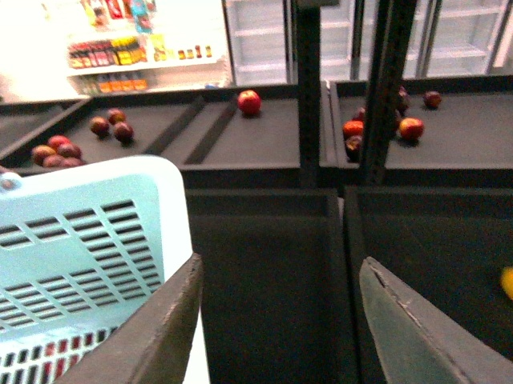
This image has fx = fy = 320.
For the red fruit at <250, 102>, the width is 0.1 m.
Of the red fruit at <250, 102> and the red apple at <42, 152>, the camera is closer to the red apple.
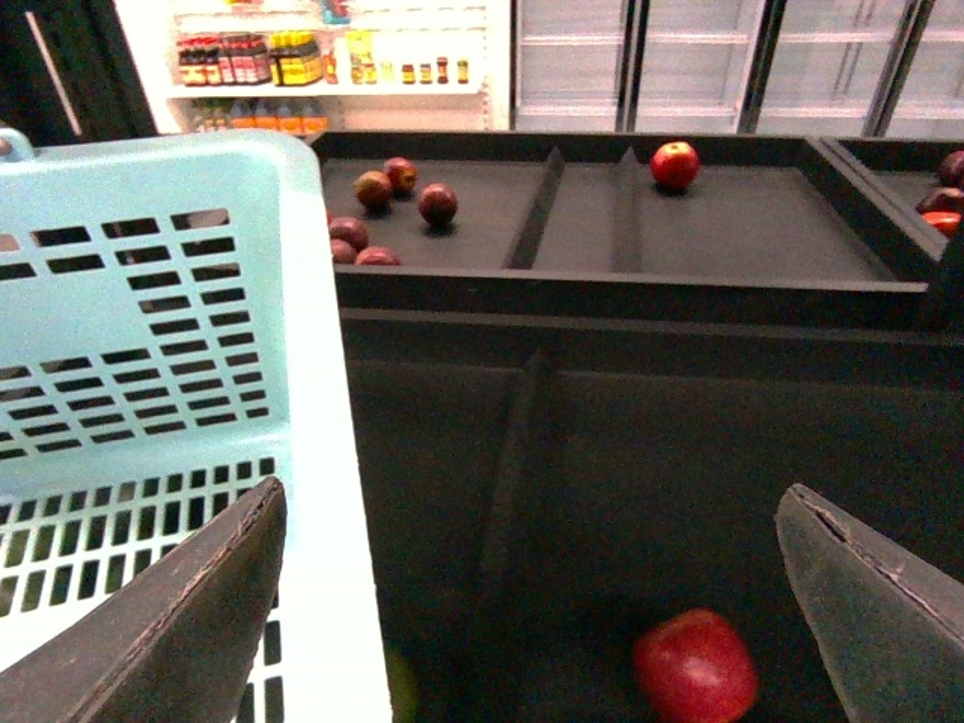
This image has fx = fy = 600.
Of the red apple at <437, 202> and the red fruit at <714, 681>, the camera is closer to the red fruit.
